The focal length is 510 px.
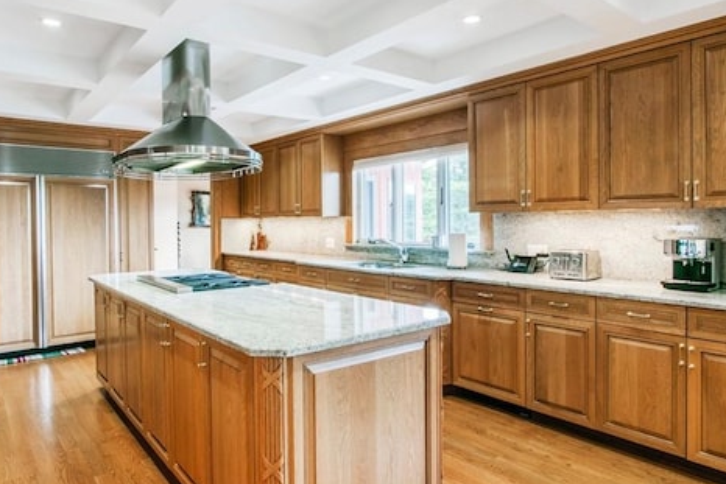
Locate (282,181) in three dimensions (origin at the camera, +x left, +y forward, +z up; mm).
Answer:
(941, 5844, 712)

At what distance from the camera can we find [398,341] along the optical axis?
6.71ft

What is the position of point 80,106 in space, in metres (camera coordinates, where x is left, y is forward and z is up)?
(2.49, 4.31, 1.19)

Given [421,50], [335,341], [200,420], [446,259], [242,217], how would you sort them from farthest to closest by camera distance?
1. [242,217]
2. [446,259]
3. [421,50]
4. [200,420]
5. [335,341]

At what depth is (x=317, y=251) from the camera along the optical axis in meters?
5.95

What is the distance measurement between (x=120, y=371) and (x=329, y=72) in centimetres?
240

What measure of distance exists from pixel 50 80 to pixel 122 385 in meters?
2.22

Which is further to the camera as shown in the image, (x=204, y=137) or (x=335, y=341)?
(x=204, y=137)

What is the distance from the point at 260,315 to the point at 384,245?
2.91 metres

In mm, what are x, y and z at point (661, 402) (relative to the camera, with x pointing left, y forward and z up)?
(-1541, 2727, -828)

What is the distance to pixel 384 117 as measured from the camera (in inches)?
179

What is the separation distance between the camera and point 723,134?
2665 millimetres

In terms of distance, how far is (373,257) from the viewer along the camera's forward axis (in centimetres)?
520

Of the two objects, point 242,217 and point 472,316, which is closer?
point 472,316

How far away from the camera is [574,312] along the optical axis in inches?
120

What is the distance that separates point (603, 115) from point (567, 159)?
0.33 m

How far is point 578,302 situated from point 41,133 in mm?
5063

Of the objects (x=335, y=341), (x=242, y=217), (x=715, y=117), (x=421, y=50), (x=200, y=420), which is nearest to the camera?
(x=335, y=341)

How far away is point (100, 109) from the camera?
175 inches

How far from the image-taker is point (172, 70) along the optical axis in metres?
3.01

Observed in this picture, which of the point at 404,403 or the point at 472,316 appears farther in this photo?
the point at 472,316

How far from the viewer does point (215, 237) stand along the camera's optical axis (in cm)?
643

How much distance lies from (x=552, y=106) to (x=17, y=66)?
362cm
